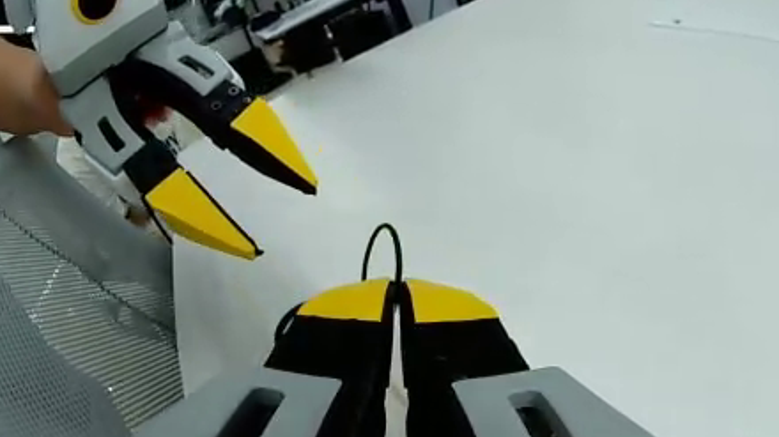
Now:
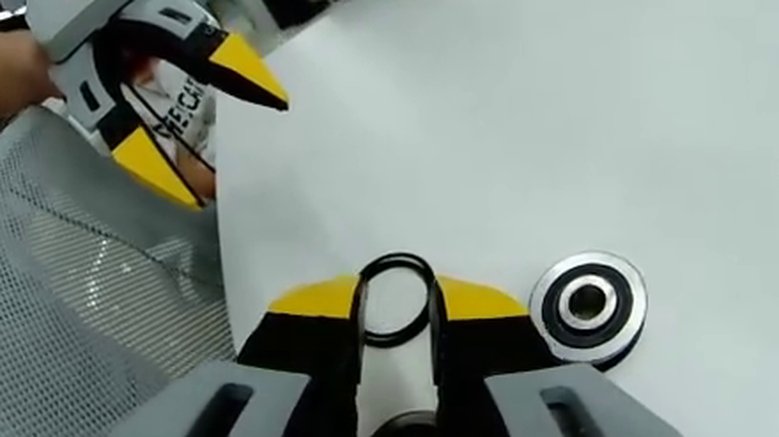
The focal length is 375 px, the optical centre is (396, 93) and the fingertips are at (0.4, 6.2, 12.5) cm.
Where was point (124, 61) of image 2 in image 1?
[136, 106]
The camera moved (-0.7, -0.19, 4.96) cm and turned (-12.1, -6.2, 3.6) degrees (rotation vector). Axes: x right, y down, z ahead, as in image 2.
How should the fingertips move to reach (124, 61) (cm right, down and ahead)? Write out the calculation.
Match in image 1: (136, 106)
Lens distortion: too large to triangulate
Depth: about 20.7 cm
Right of the camera: about -18.6 cm
Down from the camera: about -2.2 cm
Offset = (right, down, depth) - fingertips = (-18.6, -2.2, 20.7) - (0.4, 6.2, 12.5) = (-19.0, -8.4, 8.2) cm
Is that point where the fingertips would close? no
